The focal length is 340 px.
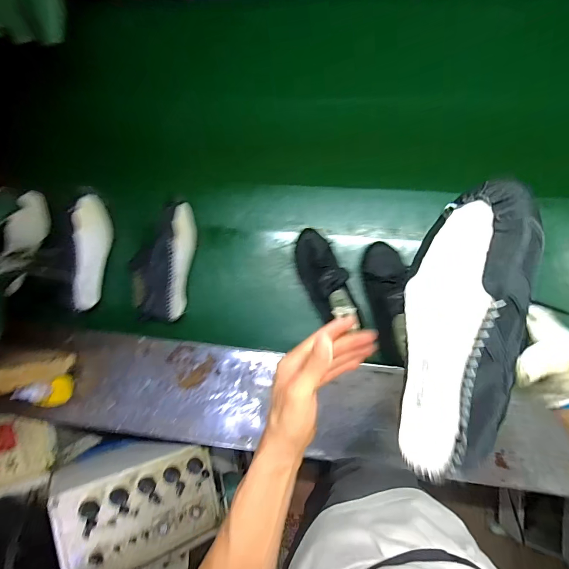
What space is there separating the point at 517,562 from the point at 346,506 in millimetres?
1279

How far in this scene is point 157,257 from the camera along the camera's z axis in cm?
72.0

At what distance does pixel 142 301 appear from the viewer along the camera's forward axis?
29.90 inches

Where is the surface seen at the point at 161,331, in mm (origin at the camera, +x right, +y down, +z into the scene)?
(-287, 116, 773)

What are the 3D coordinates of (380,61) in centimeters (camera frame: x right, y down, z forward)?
(16.9, -38.4, 64.2)

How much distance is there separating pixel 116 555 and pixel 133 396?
352 mm

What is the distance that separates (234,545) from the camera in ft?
0.959

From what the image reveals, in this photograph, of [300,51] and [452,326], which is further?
[300,51]

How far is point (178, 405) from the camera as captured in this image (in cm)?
73.9

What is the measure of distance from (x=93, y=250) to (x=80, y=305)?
0.130 metres

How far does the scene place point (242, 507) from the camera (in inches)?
12.00

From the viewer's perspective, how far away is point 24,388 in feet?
2.302

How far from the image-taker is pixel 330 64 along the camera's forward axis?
66.2 cm

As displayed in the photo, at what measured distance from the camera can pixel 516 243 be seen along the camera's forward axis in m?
0.256

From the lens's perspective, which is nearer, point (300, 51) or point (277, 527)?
point (277, 527)

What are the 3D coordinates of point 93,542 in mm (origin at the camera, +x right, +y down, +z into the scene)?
(-414, 563, 665)

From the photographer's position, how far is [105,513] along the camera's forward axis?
689 mm

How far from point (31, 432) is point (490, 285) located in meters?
1.085

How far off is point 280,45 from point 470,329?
632mm

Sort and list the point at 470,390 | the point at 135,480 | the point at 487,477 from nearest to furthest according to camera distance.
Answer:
the point at 470,390
the point at 487,477
the point at 135,480

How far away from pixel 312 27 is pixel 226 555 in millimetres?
784

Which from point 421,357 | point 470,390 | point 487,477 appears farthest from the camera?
point 487,477

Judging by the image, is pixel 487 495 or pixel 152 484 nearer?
pixel 152 484
